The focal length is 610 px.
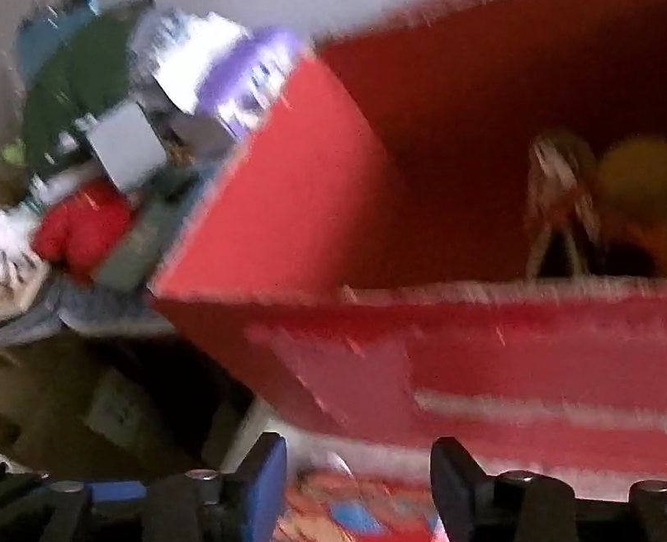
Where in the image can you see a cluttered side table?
[98, 174]

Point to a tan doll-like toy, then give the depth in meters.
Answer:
[560,174], 0.285 meters

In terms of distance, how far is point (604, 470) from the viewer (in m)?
0.229

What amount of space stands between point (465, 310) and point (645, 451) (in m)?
0.101

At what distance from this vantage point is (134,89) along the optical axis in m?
0.689

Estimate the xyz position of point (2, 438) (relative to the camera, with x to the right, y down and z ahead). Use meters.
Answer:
(-0.754, 0.369, 1.213)

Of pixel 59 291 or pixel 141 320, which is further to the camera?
pixel 59 291

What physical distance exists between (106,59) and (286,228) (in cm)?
49.3

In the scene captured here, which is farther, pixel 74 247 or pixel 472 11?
pixel 74 247

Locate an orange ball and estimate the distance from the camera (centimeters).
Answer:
(647, 174), 25.7 centimeters

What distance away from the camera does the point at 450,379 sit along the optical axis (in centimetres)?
20.9

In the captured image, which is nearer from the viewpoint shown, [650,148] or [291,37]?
[650,148]

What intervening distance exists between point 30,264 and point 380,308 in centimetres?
71.7

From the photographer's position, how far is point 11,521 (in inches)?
2.94

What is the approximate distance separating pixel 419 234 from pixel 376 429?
6.16 inches

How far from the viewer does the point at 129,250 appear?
2.023 ft

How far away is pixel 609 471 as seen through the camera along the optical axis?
226mm

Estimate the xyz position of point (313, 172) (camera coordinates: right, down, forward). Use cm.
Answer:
(-1.2, -5.7, 35.5)

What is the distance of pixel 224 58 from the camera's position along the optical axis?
68.9 cm

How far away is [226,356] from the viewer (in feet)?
0.923

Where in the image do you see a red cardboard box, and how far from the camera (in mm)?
[569, 372], 175 mm
